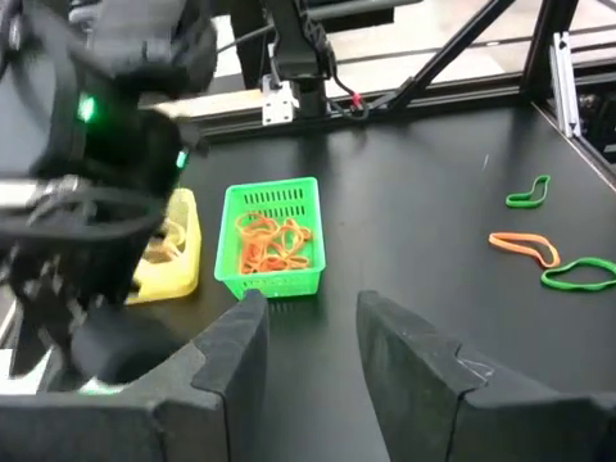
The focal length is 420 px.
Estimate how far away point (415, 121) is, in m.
0.68
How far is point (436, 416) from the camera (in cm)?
6.4
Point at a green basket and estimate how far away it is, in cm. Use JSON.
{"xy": [281, 199], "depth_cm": 53.4}
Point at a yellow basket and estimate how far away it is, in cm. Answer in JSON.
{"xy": [164, 275], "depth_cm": 45.5}
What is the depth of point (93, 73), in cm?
19.2
